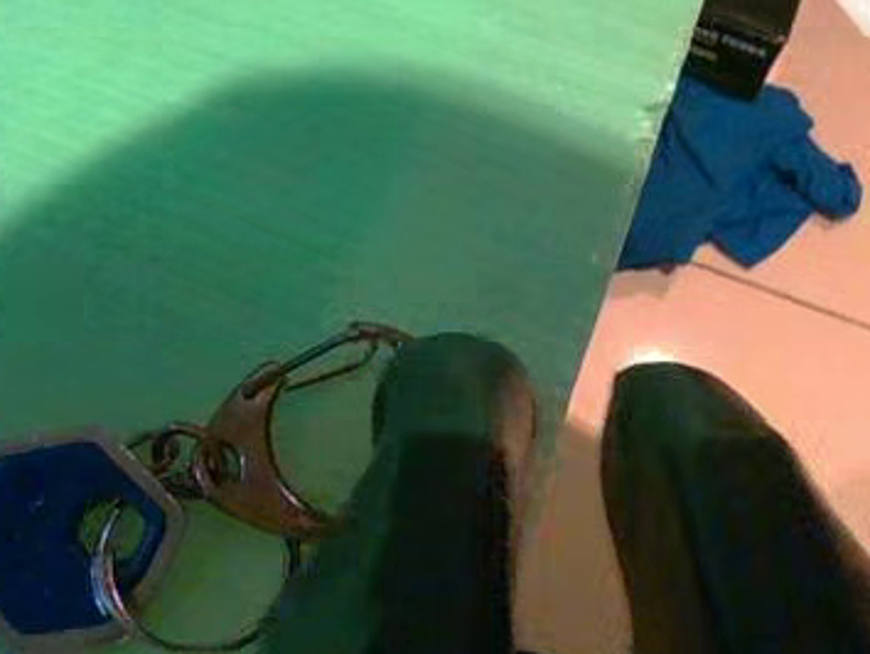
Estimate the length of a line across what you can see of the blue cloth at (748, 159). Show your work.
True span ≈ 13.6 cm
Edge pixels: (737, 258), (755, 99)
Apparent span = √((755 − 737)² + (258 − 99)²) = 160 px
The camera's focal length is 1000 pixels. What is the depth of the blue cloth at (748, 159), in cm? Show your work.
Depth = focal length × true span ÷ apparent span = 1000 × 13.6 ÷ 160 = 85.0 cm
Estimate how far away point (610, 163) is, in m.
0.140
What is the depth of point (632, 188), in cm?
13.9
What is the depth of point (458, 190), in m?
0.135
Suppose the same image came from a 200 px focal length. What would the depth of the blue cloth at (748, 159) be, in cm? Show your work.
Depth = focal length × true span ÷ apparent span = 200 × 13.6 ÷ 160 = 17.0 cm
